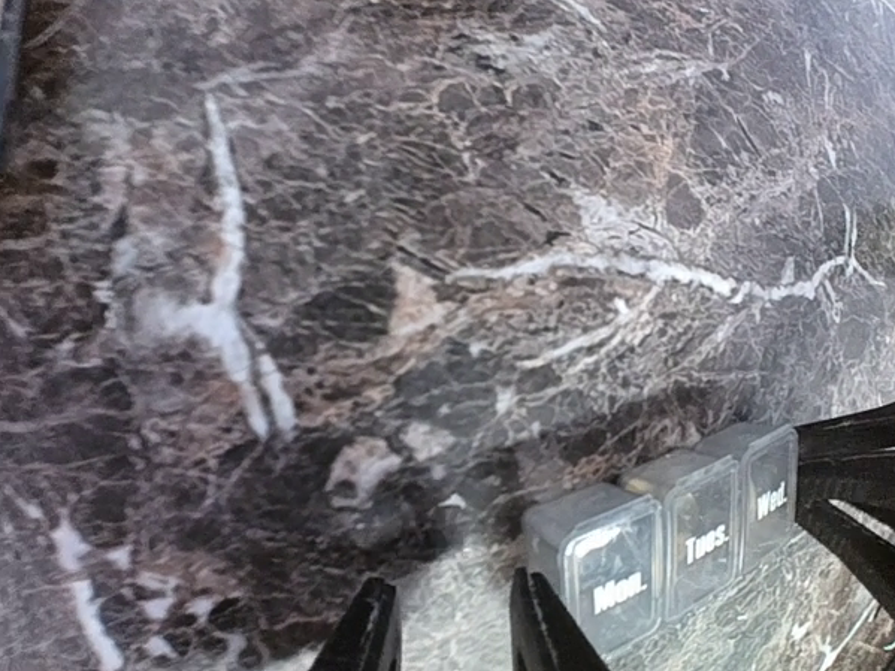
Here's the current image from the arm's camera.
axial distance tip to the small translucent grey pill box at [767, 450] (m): 0.030
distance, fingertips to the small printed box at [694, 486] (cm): 6.0
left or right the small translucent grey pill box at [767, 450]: right
